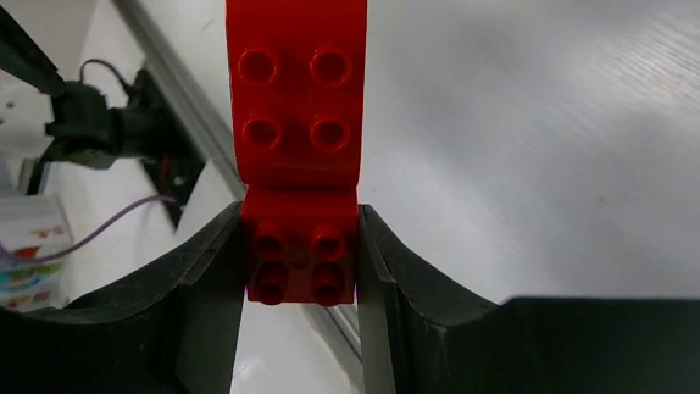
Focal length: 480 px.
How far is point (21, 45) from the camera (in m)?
0.152
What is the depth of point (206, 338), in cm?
9.1
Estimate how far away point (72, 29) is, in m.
0.753
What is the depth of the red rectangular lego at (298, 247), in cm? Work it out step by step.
Real size ≈ 3.2 cm
Edge pixels: (297, 301), (300, 190)
Size in the image = √((300 - 297)² + (301 - 190)²) = 111 px
Depth = focal length · real size / size in the image = 480 · 3.2 / 111 = 13.8 cm
